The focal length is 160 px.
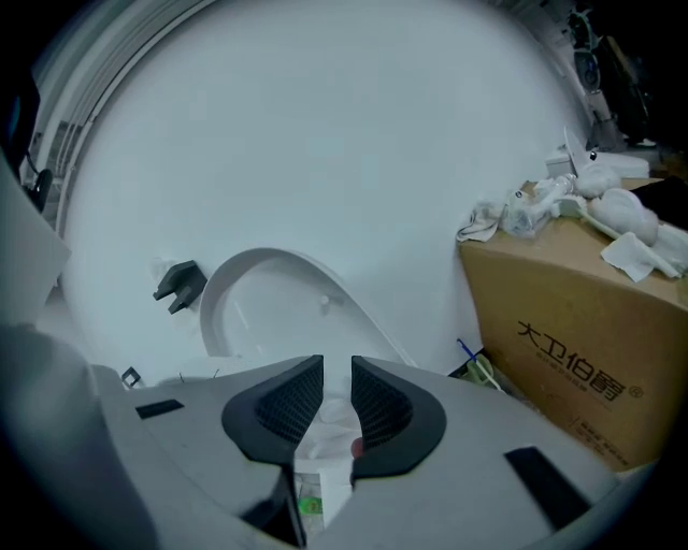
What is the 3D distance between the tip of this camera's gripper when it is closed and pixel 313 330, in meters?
0.191

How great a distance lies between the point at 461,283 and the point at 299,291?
52.7cm

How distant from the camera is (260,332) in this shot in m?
0.292

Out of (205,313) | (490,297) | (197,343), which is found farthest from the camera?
(197,343)

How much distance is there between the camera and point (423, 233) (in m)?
0.432

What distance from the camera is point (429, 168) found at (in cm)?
38.3

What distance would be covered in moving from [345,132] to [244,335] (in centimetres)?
54.6

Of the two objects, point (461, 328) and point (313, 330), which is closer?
point (313, 330)

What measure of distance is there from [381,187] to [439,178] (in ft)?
0.616

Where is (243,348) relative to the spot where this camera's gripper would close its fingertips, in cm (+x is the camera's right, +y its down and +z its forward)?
(-20.0, 10.1, 18.9)

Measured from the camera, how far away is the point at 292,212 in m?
0.392

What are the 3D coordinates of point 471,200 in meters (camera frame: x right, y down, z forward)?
(0.415, -0.242, 0.411)

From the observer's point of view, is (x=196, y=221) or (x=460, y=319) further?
(x=460, y=319)

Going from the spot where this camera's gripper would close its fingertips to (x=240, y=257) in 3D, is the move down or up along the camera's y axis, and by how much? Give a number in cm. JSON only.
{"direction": "up", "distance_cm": 8.5}

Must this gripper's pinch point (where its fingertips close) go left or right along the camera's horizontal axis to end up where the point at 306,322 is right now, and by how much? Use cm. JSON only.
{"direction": "left", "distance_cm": 5.6}

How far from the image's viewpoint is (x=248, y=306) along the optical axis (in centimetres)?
28.8

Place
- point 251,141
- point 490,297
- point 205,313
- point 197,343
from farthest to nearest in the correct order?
1. point 197,343
2. point 490,297
3. point 251,141
4. point 205,313

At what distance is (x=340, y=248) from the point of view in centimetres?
42.6

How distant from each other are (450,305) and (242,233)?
27.35 inches

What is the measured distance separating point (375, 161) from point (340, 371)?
0.505 meters

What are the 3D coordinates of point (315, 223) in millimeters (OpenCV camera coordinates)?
(-68, -134, 404)

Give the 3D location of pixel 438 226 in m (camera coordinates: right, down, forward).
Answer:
(0.285, -0.148, 0.429)

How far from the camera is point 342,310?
27.8cm

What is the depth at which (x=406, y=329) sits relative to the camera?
1.653 ft

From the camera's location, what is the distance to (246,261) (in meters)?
0.266

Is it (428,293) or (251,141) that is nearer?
(251,141)

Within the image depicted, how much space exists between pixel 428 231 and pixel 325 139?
1.252 feet
